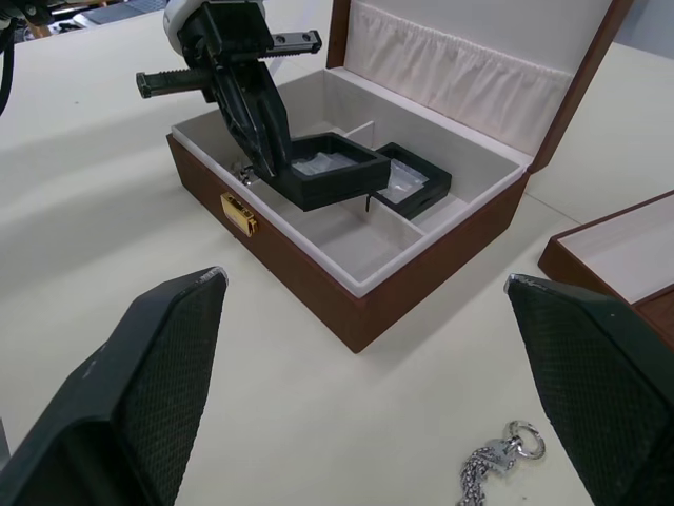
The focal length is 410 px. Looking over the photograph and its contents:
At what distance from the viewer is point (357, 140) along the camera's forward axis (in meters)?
0.37

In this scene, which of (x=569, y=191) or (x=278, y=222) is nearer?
(x=278, y=222)

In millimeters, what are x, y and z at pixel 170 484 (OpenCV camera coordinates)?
(-29, 40, 70)

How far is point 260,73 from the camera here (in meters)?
0.27

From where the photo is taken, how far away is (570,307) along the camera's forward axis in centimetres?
7.6

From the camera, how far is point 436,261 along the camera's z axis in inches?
10.14

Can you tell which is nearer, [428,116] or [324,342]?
[324,342]

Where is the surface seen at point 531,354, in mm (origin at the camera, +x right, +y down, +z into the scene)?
(44, 23, 93)

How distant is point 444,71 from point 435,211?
113 mm

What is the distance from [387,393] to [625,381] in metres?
0.18

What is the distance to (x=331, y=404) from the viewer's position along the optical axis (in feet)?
0.75

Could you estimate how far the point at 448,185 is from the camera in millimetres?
335

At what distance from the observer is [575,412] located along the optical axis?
0.249 ft

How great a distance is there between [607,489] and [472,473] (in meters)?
0.15

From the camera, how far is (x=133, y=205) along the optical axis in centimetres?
34.6

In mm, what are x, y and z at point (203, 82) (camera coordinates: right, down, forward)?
(-90, -112, 273)

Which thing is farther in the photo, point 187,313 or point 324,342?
point 324,342

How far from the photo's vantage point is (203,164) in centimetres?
29.6

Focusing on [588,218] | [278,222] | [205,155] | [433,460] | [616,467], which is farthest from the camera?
[588,218]

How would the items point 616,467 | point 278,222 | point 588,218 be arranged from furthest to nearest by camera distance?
point 588,218 → point 278,222 → point 616,467

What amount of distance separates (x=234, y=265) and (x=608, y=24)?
27.9 cm

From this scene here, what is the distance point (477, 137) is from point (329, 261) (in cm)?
17.3

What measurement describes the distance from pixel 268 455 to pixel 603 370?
0.18m
